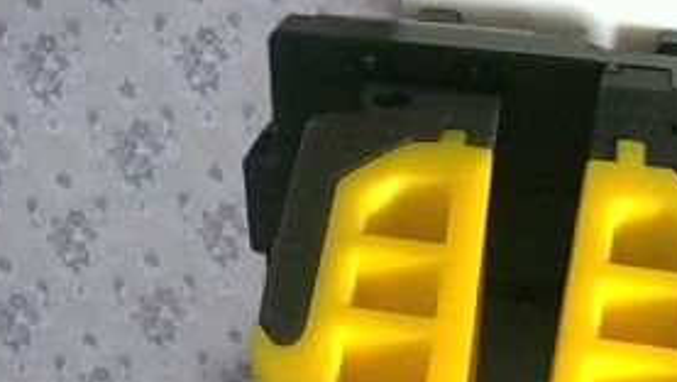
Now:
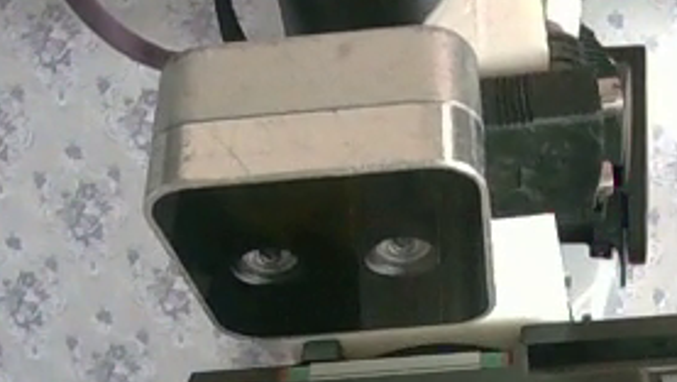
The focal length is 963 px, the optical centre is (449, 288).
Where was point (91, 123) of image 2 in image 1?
[146, 61]
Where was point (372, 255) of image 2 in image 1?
moved
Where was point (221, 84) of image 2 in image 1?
moved
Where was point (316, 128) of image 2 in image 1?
moved
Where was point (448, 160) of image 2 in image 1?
moved
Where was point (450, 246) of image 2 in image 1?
moved
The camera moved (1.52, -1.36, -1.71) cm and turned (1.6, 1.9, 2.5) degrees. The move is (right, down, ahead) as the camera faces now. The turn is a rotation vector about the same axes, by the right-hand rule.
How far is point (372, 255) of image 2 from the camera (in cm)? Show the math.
Match in image 1: it moved, so can't triangulate
Depth ≈ 13.3 cm
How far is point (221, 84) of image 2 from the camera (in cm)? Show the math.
Match in image 1: it moved, so can't triangulate
Depth ≈ 11.8 cm
